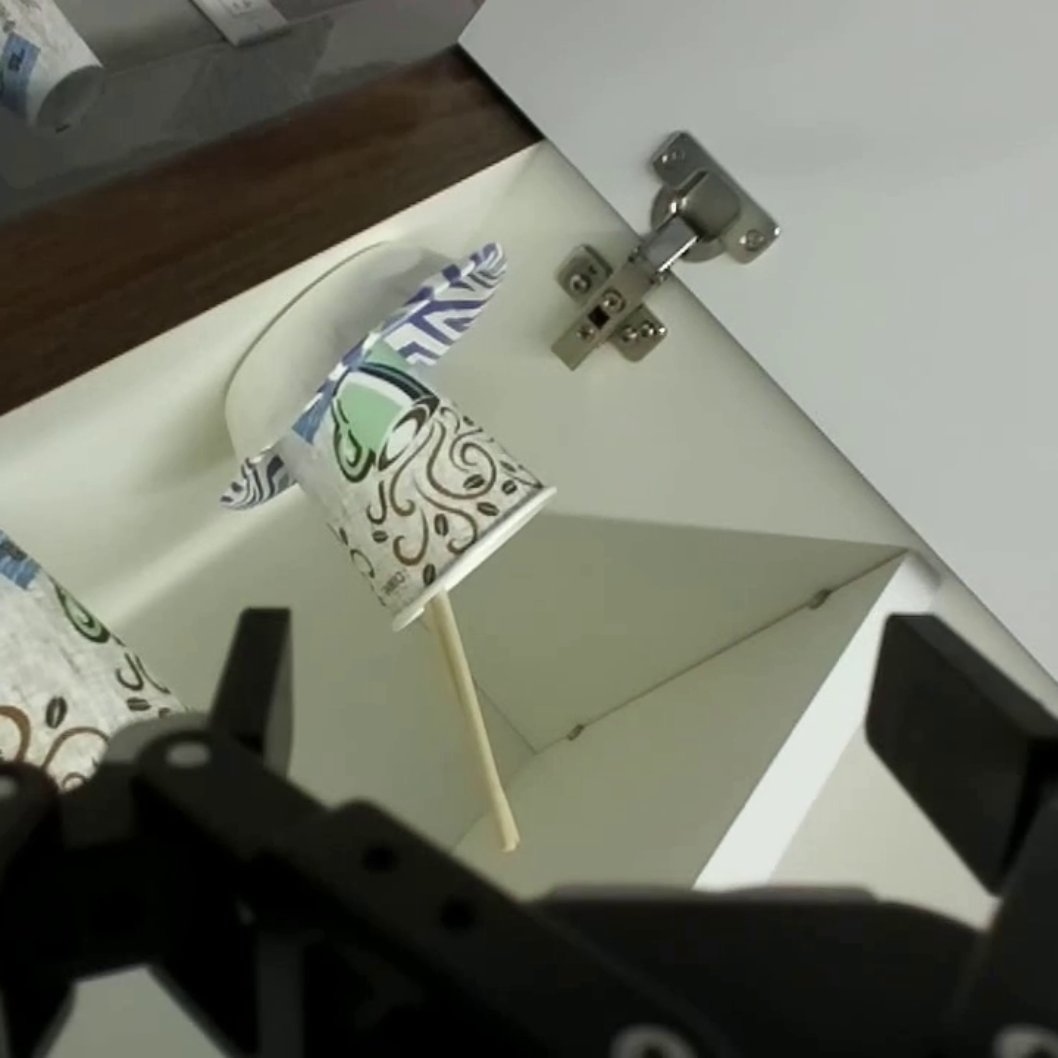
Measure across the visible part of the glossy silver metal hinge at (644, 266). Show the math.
Real size ≈ 10.9 cm
Opposite edges: (557, 352), (732, 180)
Size in pixels = √((732 - 557)² + (352 - 180)²) = 245 px
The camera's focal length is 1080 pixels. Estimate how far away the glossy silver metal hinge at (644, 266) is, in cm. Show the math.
Depth = focal length · real size / size in pixels = 1080 · 10.9 / 245 = 48.0 cm
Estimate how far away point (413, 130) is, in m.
0.429
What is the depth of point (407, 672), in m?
0.688
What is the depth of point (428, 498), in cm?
40.8
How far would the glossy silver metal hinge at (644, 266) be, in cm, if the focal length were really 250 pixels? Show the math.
Depth = focal length · real size / size in pixels = 250 · 10.9 / 245 = 11.1 cm
